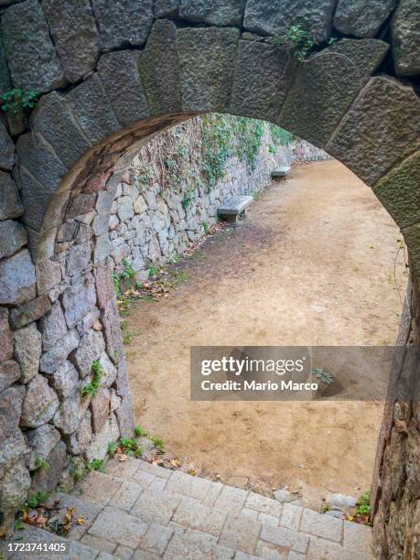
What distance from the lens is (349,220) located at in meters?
9.23

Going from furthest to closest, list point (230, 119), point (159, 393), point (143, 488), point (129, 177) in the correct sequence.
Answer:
point (230, 119) → point (129, 177) → point (159, 393) → point (143, 488)

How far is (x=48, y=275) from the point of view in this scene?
7.61 feet

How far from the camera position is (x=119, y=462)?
311 centimetres

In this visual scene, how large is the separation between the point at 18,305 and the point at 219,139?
7929 millimetres

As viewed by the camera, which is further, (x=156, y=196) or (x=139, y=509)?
(x=156, y=196)

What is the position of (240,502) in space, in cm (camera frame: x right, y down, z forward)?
(21, 159, 281)

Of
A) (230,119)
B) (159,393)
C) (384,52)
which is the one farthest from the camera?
(230,119)

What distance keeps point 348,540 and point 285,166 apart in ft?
50.0

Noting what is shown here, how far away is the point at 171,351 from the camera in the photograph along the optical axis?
16.0 ft

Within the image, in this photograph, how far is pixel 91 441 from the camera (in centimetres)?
289

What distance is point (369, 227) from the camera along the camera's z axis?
8.73 m

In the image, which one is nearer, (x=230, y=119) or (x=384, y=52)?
(x=384, y=52)

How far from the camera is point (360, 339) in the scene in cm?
494

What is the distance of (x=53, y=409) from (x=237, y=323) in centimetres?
321

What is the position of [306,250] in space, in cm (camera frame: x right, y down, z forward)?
(189, -58, 774)

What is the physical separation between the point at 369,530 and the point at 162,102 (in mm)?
2859

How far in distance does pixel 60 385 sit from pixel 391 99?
2338mm

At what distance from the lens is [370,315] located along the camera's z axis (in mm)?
5488

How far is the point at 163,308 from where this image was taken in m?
5.81

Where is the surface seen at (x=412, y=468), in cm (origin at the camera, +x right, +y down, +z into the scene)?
(88, 82, 172)

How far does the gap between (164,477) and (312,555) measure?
1.15 metres

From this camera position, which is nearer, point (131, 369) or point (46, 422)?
point (46, 422)
